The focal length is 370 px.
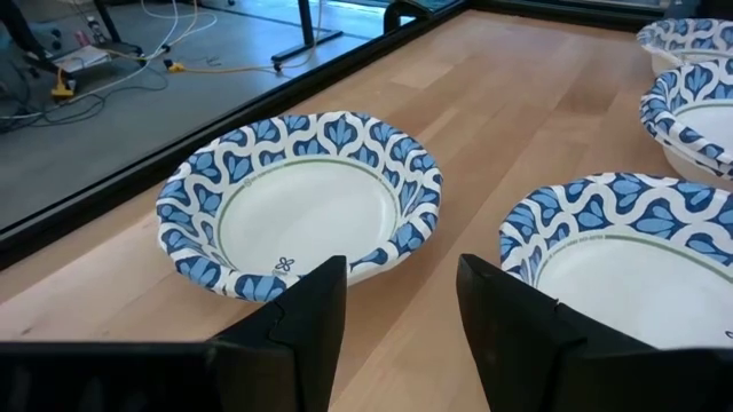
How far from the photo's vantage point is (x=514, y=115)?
0.37 metres

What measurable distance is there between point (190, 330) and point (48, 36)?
2.62 m

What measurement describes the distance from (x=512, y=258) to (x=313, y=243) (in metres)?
0.13

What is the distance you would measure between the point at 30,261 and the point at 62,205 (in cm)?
4.3

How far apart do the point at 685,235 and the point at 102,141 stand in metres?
2.02

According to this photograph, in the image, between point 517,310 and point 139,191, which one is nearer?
point 517,310

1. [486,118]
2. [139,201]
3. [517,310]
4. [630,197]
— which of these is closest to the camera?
[517,310]

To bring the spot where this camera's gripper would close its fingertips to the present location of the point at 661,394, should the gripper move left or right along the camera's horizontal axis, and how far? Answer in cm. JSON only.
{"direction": "right", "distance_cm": 2.2}

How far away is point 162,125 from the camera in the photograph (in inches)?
67.66

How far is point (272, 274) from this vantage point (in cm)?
23.3

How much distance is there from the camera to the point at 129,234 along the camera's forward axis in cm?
26.8

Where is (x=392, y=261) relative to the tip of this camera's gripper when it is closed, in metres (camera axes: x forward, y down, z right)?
(0.081, 0.007, 0.001)

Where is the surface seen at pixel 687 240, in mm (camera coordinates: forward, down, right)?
(223, 19, 194)

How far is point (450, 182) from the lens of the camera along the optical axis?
29.5 cm

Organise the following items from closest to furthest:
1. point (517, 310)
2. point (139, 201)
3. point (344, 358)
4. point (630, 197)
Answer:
1. point (517, 310)
2. point (344, 358)
3. point (630, 197)
4. point (139, 201)

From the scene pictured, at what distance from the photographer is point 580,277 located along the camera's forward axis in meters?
0.22

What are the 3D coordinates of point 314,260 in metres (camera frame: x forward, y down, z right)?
(0.240, 0.032, -0.036)

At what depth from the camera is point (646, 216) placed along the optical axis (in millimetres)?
229

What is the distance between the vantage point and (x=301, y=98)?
41.0cm

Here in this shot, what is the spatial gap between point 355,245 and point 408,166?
6.6 centimetres

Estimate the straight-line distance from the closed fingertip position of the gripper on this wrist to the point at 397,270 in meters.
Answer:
0.12

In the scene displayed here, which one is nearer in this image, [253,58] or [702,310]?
[702,310]

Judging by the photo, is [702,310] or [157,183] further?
[157,183]

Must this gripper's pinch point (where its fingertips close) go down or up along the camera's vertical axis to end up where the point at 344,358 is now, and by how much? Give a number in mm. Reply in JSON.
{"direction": "down", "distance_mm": 59}

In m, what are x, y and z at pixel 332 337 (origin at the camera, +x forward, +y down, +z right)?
(0.086, 0.030, -0.009)

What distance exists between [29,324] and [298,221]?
0.554 feet

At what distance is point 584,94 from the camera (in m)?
0.39
